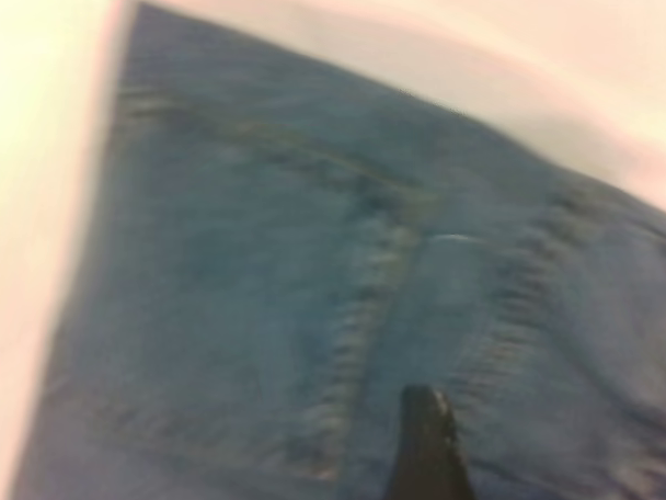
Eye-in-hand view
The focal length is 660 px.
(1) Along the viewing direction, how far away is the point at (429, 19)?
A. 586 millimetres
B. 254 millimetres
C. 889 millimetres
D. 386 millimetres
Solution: B
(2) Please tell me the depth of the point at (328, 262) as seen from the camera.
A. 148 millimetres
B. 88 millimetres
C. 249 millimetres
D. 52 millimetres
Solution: C
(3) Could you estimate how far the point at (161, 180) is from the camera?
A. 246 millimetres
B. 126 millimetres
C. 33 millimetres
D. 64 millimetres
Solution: A
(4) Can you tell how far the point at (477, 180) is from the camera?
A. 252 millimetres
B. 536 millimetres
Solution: A
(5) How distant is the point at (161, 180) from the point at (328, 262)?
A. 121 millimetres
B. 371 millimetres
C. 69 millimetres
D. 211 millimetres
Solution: C
